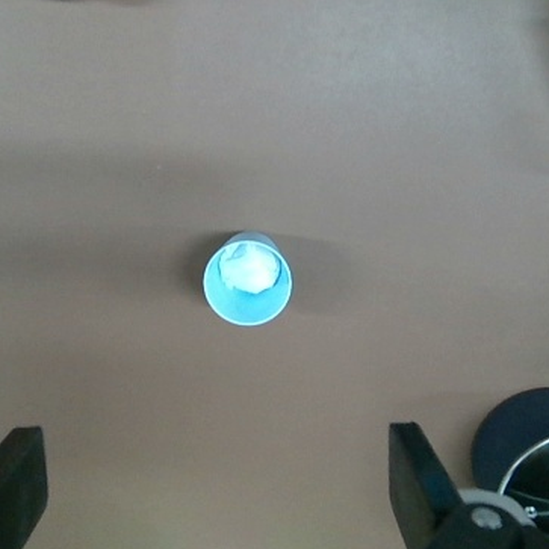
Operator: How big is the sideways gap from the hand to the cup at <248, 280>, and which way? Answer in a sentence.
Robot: The lateral move that lines the hand up with the cup at <248, 280> is 0.6 cm to the right.
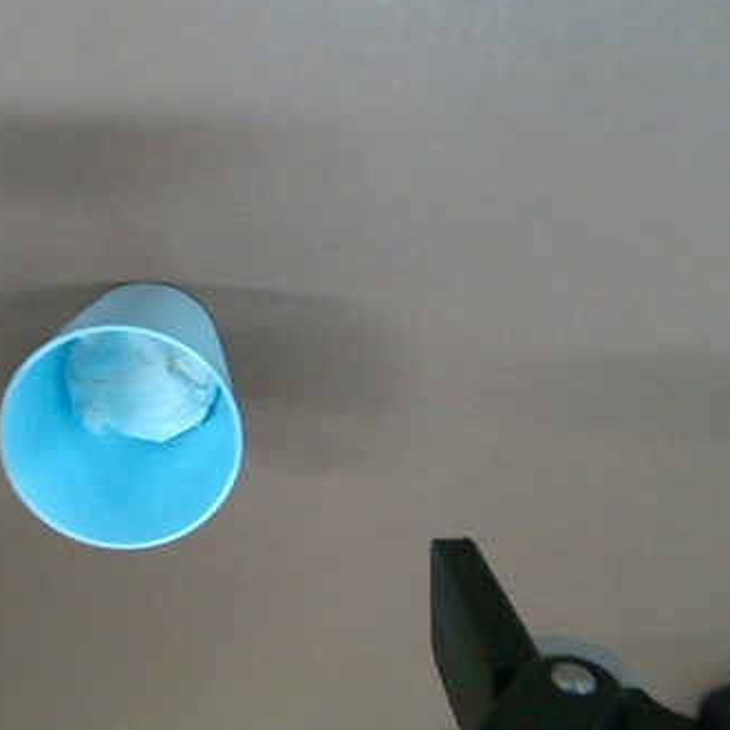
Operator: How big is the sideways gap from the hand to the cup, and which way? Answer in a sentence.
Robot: The lateral move that lines the hand up with the cup is 3.2 cm to the left.
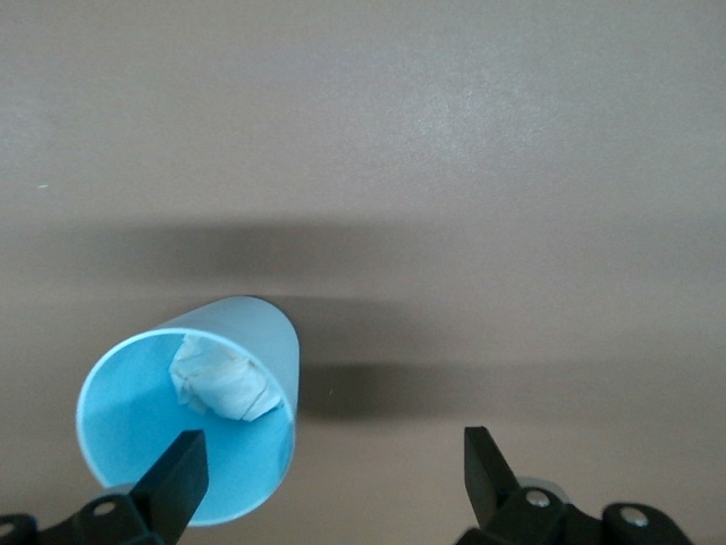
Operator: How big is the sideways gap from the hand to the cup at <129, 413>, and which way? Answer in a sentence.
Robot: The lateral move that lines the hand up with the cup is 8.7 cm to the left.
